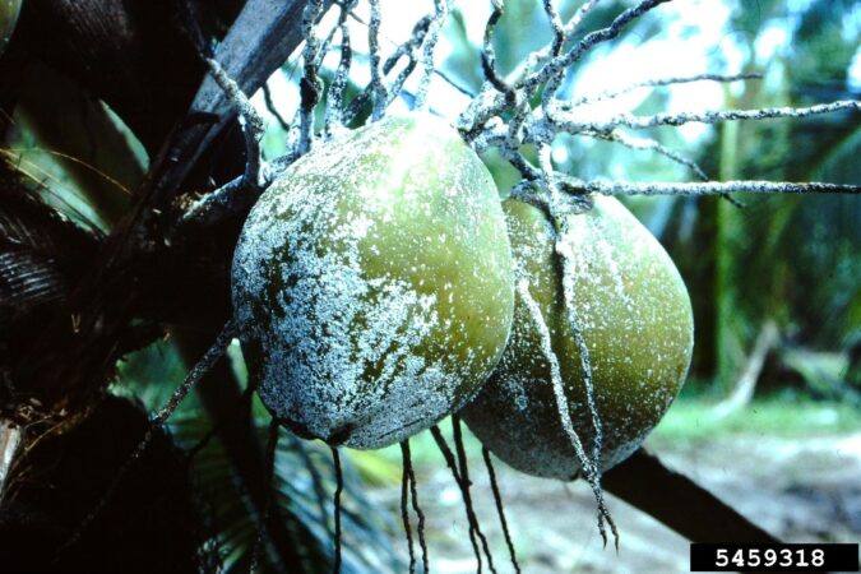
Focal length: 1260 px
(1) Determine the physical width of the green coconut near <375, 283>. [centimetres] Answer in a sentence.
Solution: The span of the green coconut near <375, 283> from edge to edge is 18.4 centimeters.
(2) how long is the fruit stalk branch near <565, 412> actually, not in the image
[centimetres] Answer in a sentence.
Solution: Measured end to end, the fruit stalk branch near <565, 412> is approximately 19.2 centimeters.
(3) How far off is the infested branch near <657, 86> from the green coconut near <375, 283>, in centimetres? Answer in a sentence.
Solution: The Euclidean distance from the green coconut near <375, 283> to the infested branch near <657, 86> measures 32.1 centimeters.
